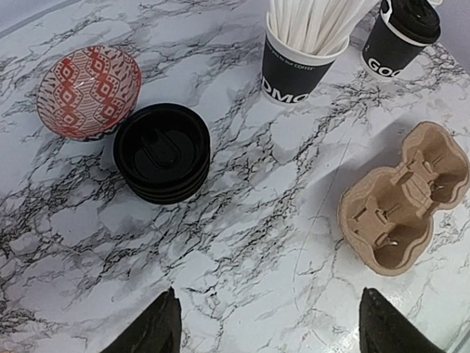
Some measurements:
Which is closer, the red patterned bowl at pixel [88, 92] or the lid at pixel [163, 142], to the gripper fingertips? Answer: The lid
is the cup at pixel [406, 27] left of the jaws
(Y/N) Answer: N
how far forward along the tool axis is the cup at pixel [406, 27] relative to the finger tips Answer: 29.9 centimetres
How far is the cup at pixel [406, 27] from the tool's pointing line, up or down, in the wrist camera image? Answer: 7.6 centimetres up
